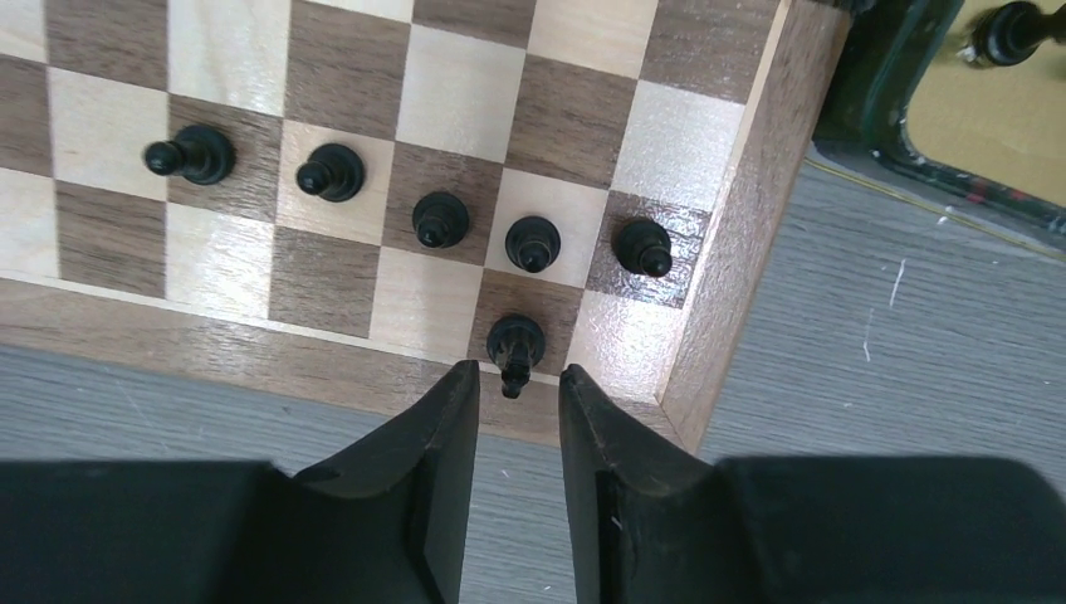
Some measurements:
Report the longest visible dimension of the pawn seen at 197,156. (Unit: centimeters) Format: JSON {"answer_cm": 2.3}
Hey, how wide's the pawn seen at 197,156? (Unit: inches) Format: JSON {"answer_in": 0.6}
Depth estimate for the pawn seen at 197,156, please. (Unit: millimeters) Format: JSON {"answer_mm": 140}
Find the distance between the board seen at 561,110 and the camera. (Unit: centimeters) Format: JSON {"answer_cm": 14.7}
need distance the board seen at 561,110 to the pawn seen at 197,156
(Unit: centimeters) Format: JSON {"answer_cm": 9.6}
